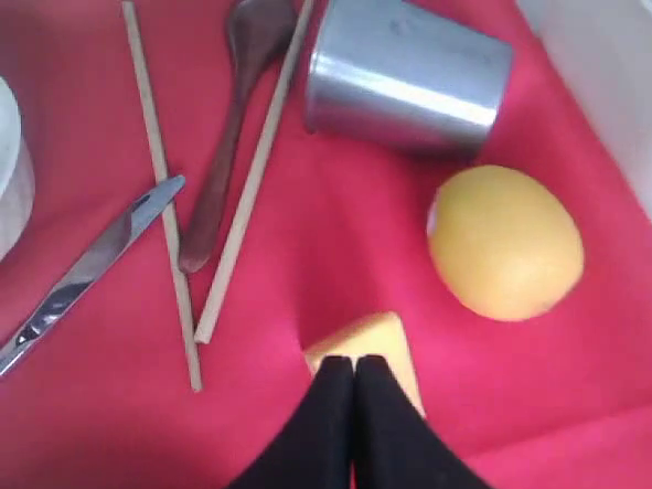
how far sideways is the chopstick near column 184, row 320 from the tool tip

Left 7.6 cm

What is the Euclidean distance from the gripper fingertips to the knife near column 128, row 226?

Approx. 18.9 cm

Along the approach direction, how far must the gripper still advance to reach the chopstick near column 184, row 320?

Approx. 12.1 cm

